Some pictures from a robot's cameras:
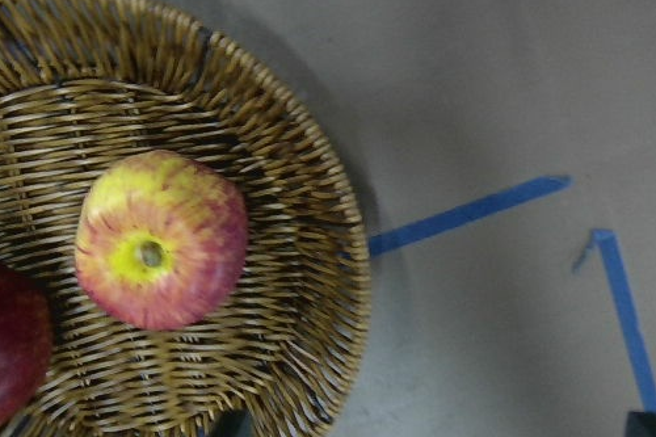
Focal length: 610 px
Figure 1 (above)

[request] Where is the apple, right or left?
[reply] left
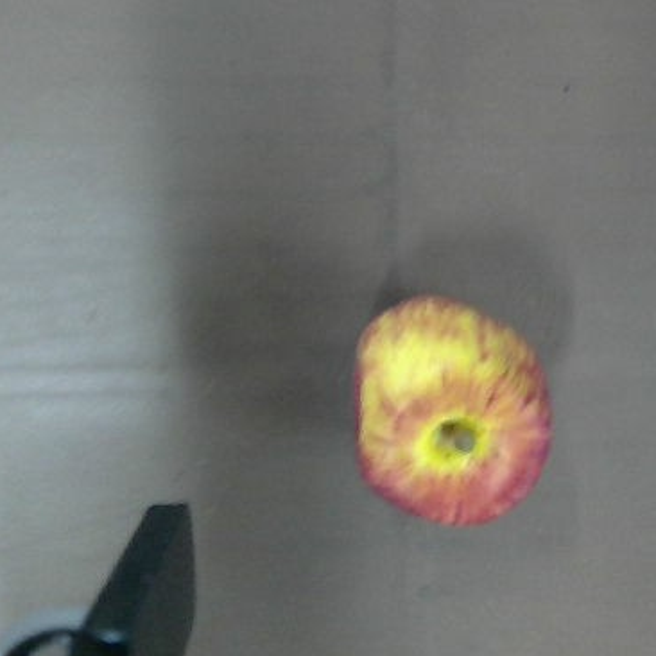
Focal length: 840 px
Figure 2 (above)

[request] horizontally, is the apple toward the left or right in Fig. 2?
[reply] right
